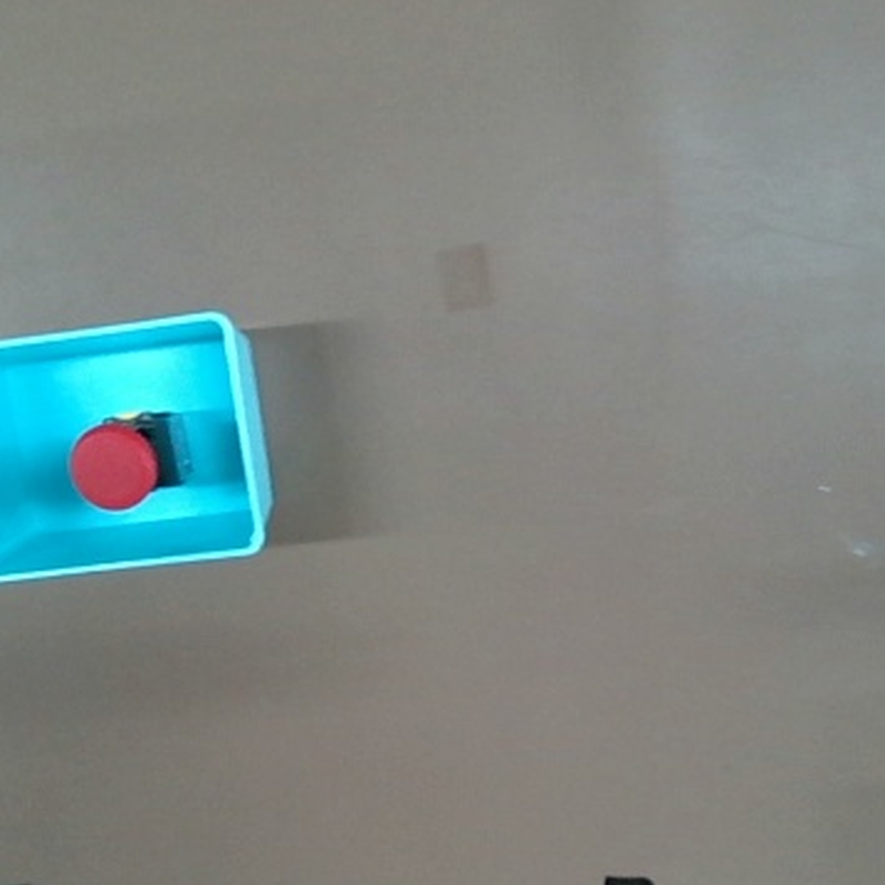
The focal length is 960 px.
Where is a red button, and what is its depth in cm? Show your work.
Location: (112, 458)
Edges: (70, 465), (156, 465)
Size in pixels = 156 - 70 = 86 px
True size ~ 3.8 cm
Distance from the camera = focal length * true size / size in pixels = 960 * 3.8 / 86 = 42.4 cm
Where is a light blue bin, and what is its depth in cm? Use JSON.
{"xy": [8, 406], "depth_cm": 49.1}
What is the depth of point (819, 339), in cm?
46.8
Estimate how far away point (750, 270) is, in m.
0.463
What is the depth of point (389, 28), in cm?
44.9
